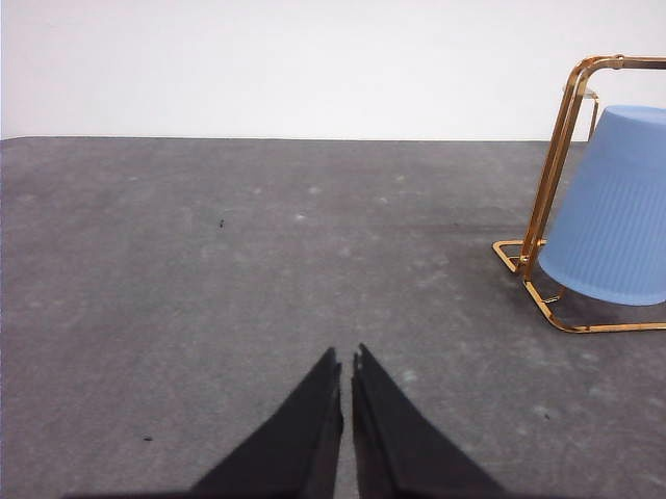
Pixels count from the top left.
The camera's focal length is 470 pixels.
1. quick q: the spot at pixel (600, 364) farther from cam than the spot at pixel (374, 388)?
Yes
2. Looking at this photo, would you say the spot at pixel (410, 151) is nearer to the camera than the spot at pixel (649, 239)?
No
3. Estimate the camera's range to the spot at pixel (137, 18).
62.5 cm from the camera.
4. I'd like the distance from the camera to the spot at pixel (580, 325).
Maybe 34.6 cm.
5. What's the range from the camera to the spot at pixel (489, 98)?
Around 70.5 cm.
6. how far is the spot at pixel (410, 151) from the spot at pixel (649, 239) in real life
Roughly 44.0 cm.
